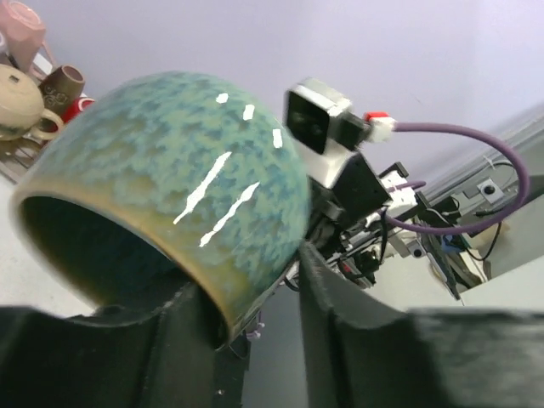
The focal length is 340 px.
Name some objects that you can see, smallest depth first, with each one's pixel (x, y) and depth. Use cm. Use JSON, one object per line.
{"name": "pink mug", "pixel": [24, 31], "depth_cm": 54.4}
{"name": "brown mug", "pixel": [65, 84], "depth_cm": 58.9}

